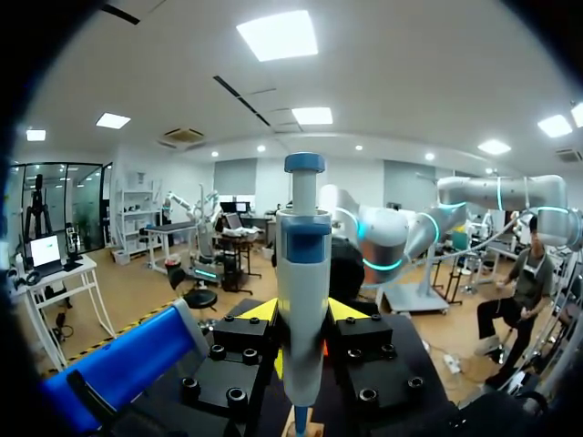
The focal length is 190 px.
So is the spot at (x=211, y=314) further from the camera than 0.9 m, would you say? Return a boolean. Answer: true
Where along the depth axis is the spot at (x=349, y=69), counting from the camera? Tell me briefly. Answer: Depth: 1.49 m.
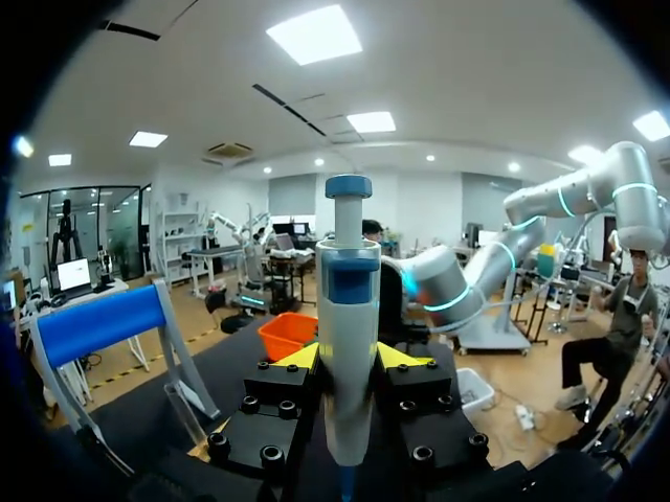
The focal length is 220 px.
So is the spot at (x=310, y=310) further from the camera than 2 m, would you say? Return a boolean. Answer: true
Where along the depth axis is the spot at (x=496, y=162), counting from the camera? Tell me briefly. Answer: Depth: 3.32 m.
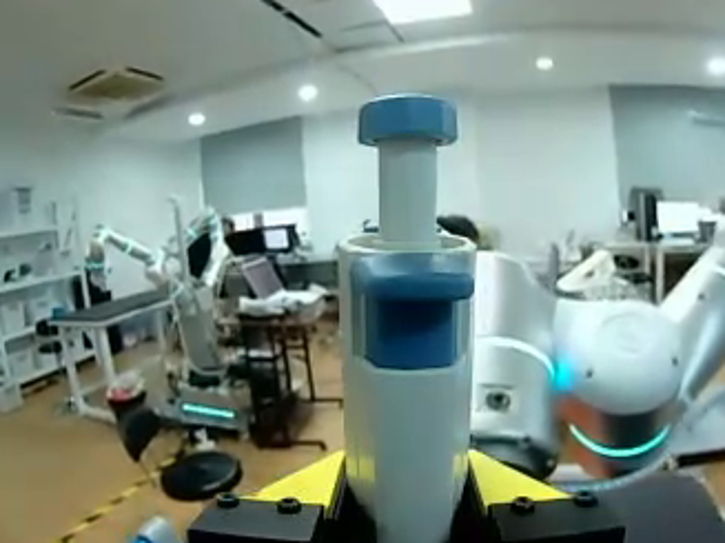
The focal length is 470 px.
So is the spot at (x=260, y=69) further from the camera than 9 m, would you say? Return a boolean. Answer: false
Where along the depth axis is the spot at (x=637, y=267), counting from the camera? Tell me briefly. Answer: Depth: 3.98 m.
